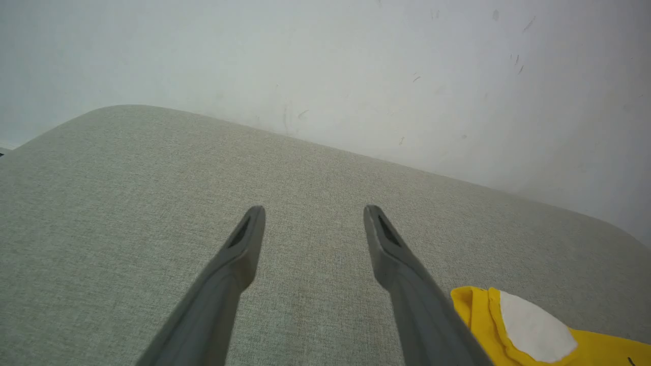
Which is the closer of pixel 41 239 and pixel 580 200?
pixel 41 239

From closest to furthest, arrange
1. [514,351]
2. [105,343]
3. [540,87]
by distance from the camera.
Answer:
[105,343] → [514,351] → [540,87]

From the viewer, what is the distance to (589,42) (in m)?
0.423

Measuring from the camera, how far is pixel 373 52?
0.464m

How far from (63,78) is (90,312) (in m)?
0.662

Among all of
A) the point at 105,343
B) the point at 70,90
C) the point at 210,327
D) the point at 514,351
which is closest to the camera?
the point at 210,327

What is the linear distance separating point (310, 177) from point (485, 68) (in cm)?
40.1

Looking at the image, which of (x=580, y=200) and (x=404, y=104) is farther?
(x=580, y=200)

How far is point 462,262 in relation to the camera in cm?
26.1

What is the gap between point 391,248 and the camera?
8.0 centimetres

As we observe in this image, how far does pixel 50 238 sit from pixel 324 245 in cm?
22.5

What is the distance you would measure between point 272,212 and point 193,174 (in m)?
0.107

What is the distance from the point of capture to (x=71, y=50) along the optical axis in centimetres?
50.8

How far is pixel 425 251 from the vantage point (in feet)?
0.858

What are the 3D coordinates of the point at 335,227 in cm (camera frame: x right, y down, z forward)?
(1.2, 5.4, 26.1)

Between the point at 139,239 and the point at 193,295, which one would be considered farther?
the point at 139,239

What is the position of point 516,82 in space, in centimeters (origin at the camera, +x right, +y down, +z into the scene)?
(36.9, -17.9, 47.2)

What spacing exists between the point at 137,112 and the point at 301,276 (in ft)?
1.286

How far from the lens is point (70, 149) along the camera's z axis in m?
0.289

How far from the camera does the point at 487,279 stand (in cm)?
25.1

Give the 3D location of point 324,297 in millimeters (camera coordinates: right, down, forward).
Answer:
(0, 96, 198)

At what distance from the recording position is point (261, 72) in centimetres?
50.3

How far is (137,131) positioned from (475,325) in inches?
17.41
